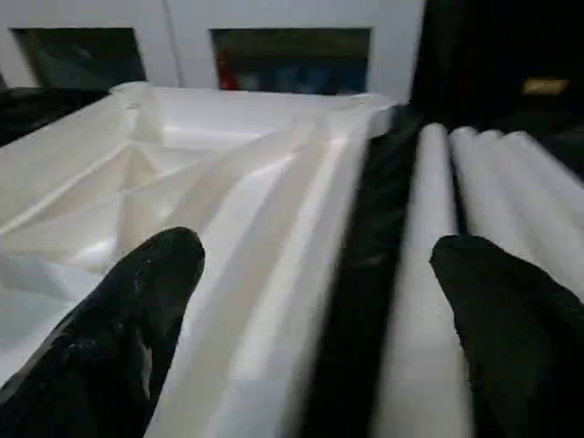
pixel [137, 256] distance from lens: 7.8 cm
the leg seen at [425, 274] depth value: 20.5 cm
pixel [44, 268] or pixel [23, 225] farther away: Pixel [23, 225]
pixel [313, 222] z-depth: 25.4 cm
